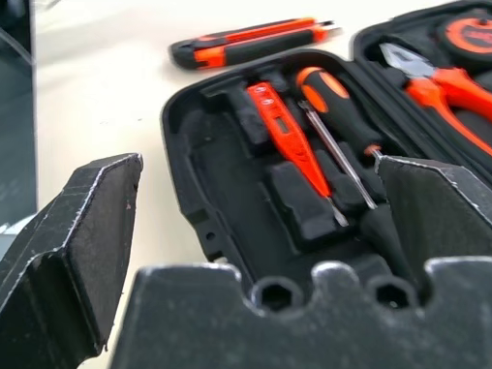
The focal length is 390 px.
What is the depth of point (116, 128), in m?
0.30
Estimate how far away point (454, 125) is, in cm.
23.2
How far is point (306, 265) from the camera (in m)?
0.20
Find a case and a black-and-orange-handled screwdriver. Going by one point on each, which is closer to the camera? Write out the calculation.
Case: at (257, 215), depth: about 22.5 cm
Black-and-orange-handled screwdriver: at (230, 47), depth: about 33.0 cm
Depths: 22.5 < 33.0
Closer to the camera: case
